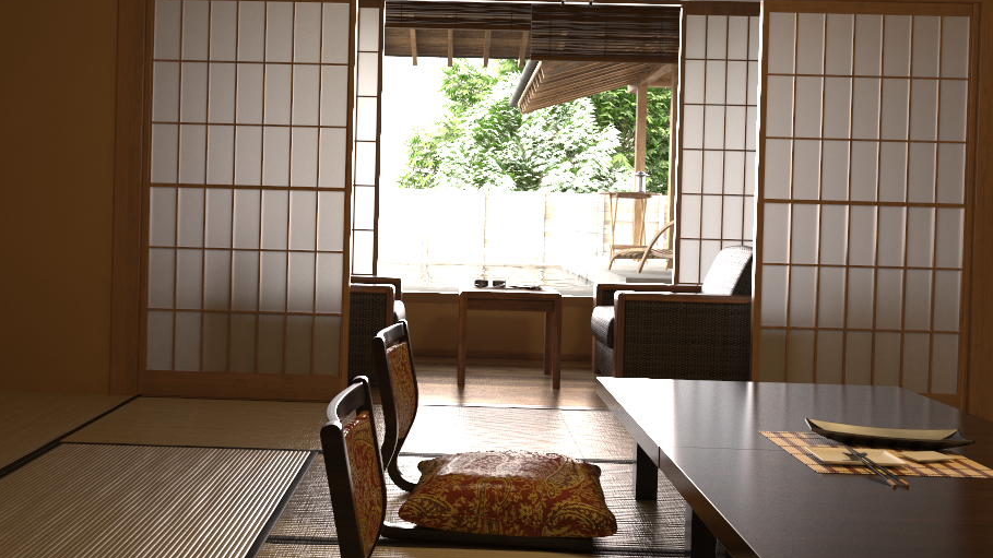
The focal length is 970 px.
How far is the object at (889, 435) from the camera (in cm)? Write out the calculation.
Edge pixels: (811, 430), (973, 443)
Real size ≈ 38.7 cm
Size in the image = √((973 - 811)² + (443 - 430)²) = 163 px
Distance from the camera = focal length × real size / size in the image = 970 × 38.7 / 163 = 230.3 cm
